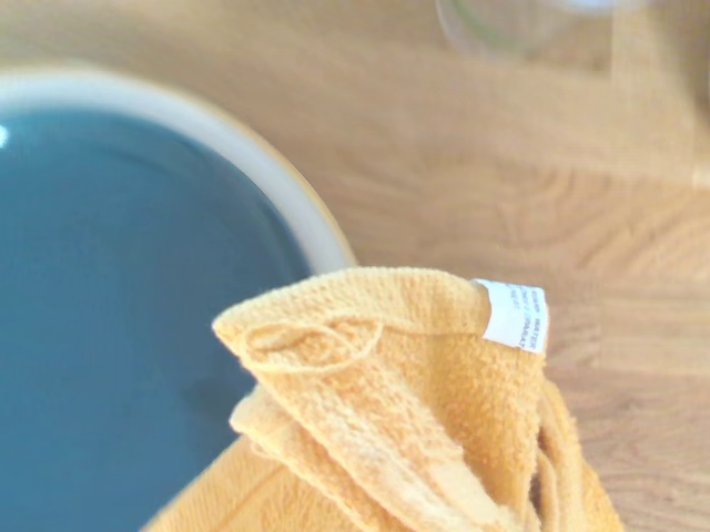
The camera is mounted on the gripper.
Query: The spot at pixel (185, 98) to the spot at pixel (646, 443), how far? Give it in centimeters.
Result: approx. 28.1 centimetres
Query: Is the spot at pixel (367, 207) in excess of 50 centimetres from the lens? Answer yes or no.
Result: no
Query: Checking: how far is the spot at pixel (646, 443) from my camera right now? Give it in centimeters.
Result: approx. 34.3 centimetres
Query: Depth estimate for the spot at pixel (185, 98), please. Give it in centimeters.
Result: approx. 29.1 centimetres
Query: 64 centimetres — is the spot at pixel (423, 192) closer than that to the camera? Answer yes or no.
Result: yes
